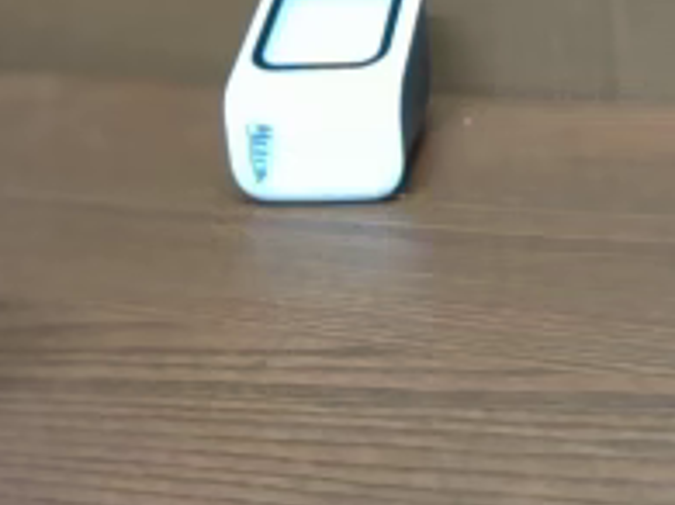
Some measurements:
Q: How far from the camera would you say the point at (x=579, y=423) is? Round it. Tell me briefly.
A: From where the picture was taken, the point at (x=579, y=423) is about 40 cm away.
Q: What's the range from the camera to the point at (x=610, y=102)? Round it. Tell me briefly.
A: Seen from the camera, the point at (x=610, y=102) lies at a depth of 65 cm.
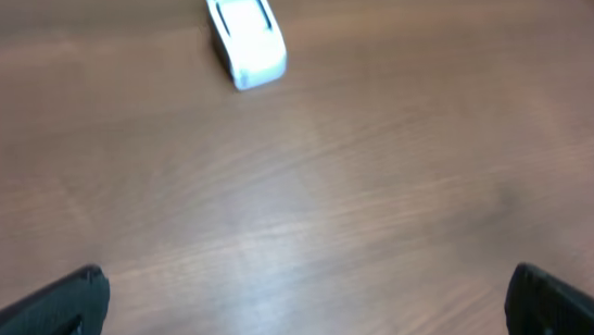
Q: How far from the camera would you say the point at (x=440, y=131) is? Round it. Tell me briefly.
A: From where the picture was taken, the point at (x=440, y=131) is about 59 cm away.
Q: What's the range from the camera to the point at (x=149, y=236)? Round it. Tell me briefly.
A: Seen from the camera, the point at (x=149, y=236) lies at a depth of 43 cm.
